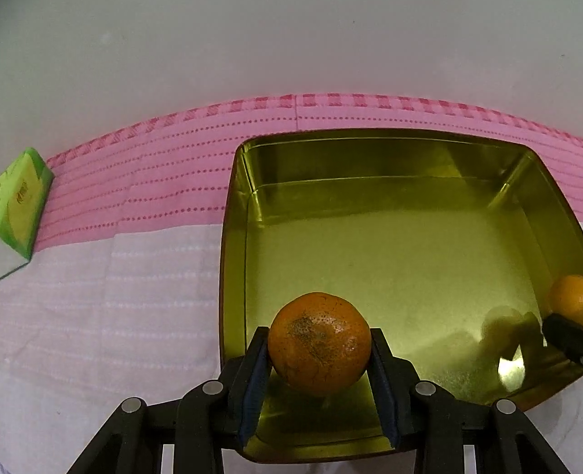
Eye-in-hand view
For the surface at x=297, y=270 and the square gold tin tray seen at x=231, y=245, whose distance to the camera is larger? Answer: The surface at x=297, y=270
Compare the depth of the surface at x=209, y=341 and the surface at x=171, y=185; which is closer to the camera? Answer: The surface at x=209, y=341
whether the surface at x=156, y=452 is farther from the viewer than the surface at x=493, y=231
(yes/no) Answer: No
